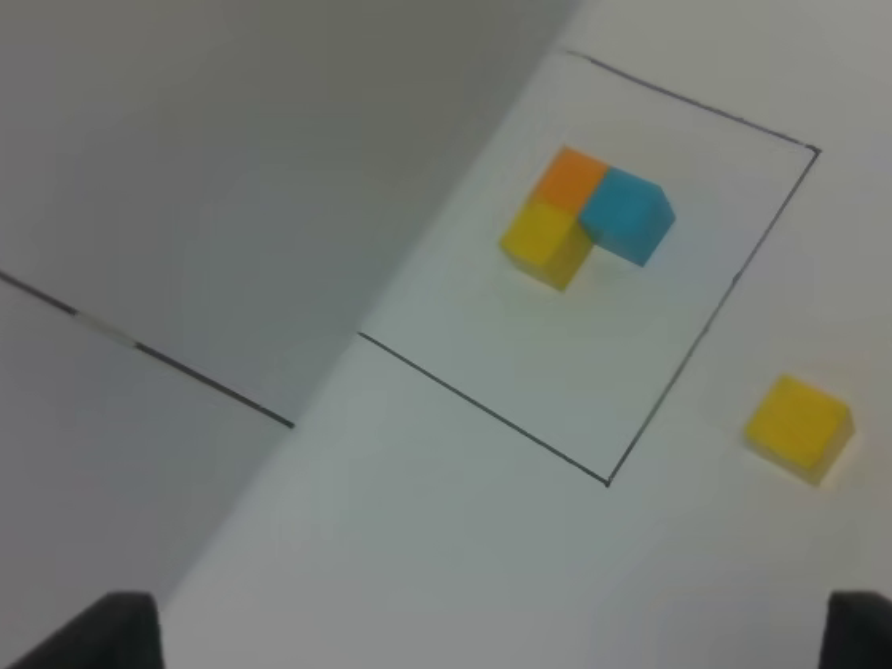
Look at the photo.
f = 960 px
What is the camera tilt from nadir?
Roughly 34°.
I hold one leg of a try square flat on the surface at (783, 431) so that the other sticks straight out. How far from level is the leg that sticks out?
Roughly 88°.
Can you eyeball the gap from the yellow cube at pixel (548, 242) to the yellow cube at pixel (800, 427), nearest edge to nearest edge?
Roughly 6.4 inches.
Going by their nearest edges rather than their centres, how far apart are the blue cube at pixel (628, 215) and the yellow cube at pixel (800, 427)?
Roughly 5.1 inches.
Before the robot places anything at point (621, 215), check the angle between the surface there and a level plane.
Roughly 2°.
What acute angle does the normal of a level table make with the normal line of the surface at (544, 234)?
Roughly 1°.
